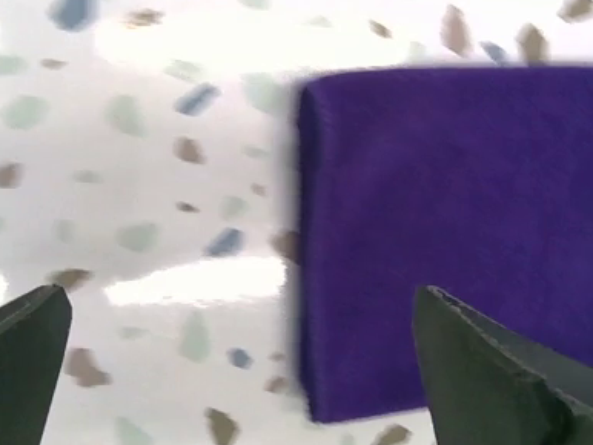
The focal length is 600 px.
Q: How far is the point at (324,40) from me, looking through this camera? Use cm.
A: 23.9 centimeters.
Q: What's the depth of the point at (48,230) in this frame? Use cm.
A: 21.6 centimeters.
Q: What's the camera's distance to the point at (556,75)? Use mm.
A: 265 millimeters.
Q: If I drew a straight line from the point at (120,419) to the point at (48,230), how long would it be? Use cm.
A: 8.1 centimeters.
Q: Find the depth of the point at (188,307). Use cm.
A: 23.9 centimeters.
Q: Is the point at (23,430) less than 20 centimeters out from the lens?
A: Yes.
